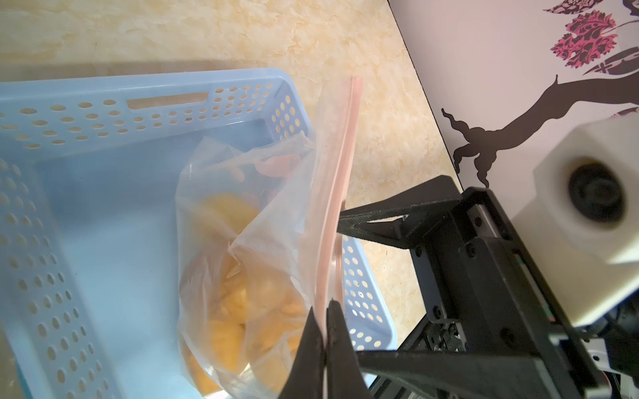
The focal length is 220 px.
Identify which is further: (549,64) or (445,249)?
(549,64)

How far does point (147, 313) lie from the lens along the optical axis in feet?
0.699

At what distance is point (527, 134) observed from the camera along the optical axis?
0.519m

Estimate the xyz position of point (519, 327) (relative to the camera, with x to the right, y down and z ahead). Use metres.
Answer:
(0.088, 0.058, 0.100)

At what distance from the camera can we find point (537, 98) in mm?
491

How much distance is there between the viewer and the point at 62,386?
14.0 centimetres

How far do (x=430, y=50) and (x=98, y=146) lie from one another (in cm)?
74.8

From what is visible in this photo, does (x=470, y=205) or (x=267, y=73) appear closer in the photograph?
(x=470, y=205)

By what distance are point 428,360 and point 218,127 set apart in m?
0.298

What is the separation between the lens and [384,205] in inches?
5.64

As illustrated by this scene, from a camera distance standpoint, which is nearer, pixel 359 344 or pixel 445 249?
pixel 445 249

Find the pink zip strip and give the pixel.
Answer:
[340,180]

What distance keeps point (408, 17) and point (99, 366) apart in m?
0.890

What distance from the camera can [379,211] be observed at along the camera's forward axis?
142 mm

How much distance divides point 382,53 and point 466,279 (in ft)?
1.771

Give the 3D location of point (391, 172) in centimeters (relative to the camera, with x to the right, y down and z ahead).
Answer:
(14.1, -3.7, 45.8)

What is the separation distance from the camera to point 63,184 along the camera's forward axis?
0.658ft

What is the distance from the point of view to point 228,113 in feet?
0.899
